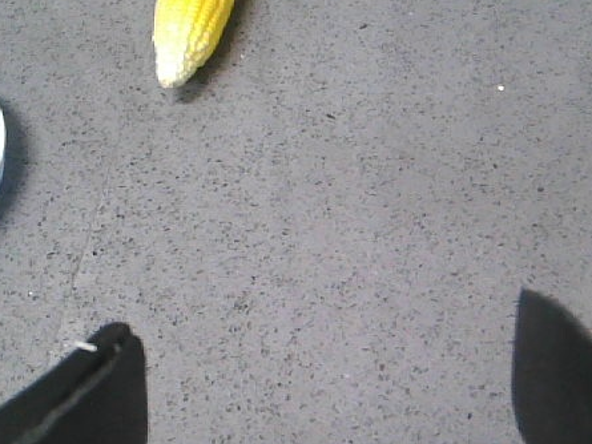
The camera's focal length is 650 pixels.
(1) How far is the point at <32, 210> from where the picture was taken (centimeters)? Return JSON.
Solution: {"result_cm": 35.7}
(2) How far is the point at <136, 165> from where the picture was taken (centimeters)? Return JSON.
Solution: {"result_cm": 37.2}
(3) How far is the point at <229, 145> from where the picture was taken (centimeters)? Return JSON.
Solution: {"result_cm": 37.7}
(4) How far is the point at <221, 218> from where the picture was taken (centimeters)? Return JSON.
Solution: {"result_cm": 34.5}
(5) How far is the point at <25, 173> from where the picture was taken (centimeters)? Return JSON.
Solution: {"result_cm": 37.3}
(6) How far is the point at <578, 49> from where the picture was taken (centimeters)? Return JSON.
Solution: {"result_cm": 40.7}
